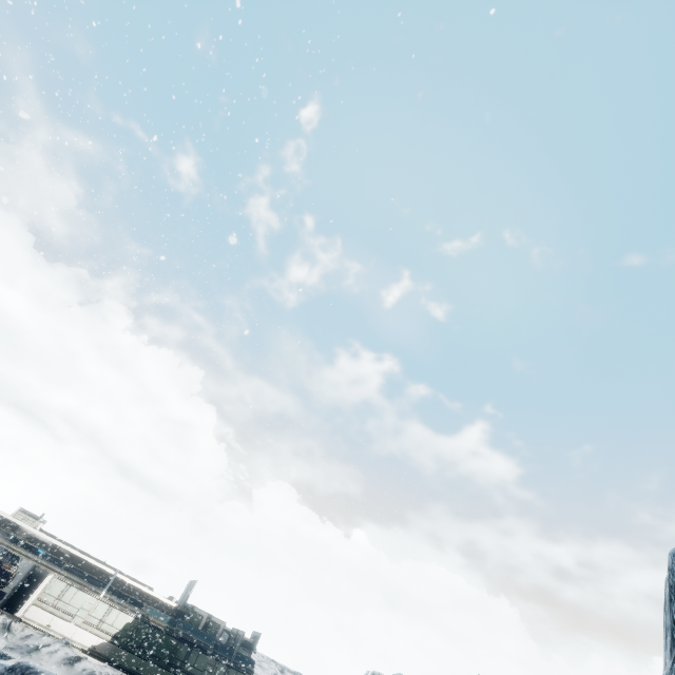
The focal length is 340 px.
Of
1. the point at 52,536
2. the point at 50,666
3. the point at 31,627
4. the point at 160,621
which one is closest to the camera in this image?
the point at 50,666

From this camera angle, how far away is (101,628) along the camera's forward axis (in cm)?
2542

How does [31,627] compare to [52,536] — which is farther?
[52,536]

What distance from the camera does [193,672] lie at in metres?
26.7

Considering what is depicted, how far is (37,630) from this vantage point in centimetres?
2383

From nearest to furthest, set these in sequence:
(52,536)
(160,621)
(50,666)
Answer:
(50,666), (160,621), (52,536)

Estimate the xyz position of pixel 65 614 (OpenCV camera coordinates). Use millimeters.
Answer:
(-20017, 20405, 24875)

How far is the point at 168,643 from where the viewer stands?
87.9 feet

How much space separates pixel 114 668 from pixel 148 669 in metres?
2.35

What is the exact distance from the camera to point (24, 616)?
23859 millimetres

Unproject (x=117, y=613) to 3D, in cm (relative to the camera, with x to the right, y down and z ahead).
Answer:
(-1709, 2144, 2623)

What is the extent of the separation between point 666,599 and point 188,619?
1350 inches

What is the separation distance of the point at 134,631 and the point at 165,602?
154 inches

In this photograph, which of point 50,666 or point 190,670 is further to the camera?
point 190,670

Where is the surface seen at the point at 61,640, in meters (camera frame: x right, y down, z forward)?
(-18.53, 20.37, 22.67)

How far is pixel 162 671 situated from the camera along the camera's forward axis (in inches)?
1020

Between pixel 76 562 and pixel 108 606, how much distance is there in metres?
4.93

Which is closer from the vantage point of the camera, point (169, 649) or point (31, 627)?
point (31, 627)

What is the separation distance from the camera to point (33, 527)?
29.1m

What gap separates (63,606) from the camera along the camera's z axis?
25.0 meters

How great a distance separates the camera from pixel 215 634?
30016 mm

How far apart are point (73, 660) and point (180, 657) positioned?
334 inches

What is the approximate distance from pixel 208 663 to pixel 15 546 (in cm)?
1765
